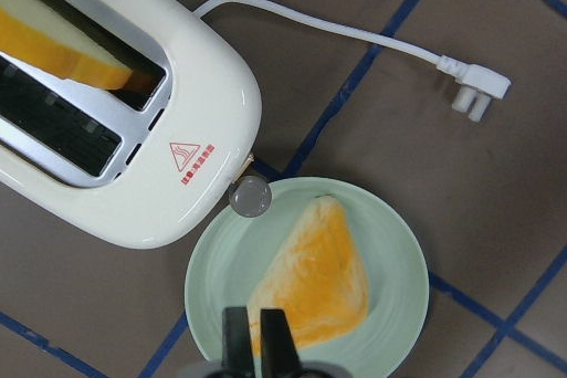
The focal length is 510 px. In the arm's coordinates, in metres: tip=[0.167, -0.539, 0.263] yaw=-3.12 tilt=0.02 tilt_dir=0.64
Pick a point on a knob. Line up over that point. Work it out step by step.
Knob: pixel (249, 198)
Going straight down, the gripper lands at: (235, 192)
Gap right in the picture ≈ 0.004 m
Gap up in the picture ≈ 0.022 m
Picture right, in the arm's axes = (cos(yaw), sin(yaw)) = (cos(-3.12), sin(-3.12)) = (-1.000, -0.022)
Picture up, in the arm's axes = (-sin(yaw), cos(yaw)) = (0.022, -1.000)
Move = gap right × picture right + gap up × picture up = 0.004 × (-1.000, -0.022) + 0.022 × (0.022, -1.000) = (-0.004, -0.022) m
New position = tip + move = (0.167, -0.539) + (-0.004, -0.022) = (0.163, -0.561) m
Length of the move = √((-0.004)² + (-0.022)²) = 0.022 m
Lined up before the move (within 0.02 m)? 0.022 ≥ 0.02, so no
